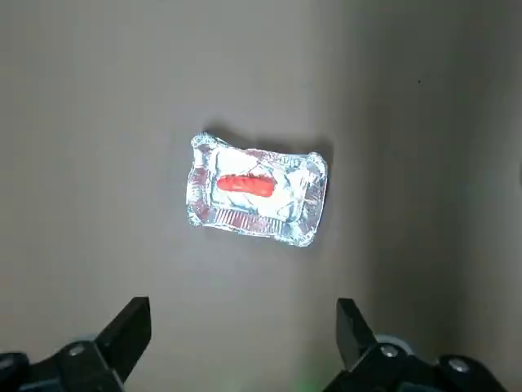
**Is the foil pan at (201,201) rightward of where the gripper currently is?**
no

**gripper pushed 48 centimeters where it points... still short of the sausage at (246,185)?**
no

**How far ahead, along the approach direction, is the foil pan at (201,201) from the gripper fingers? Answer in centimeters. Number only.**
37.2

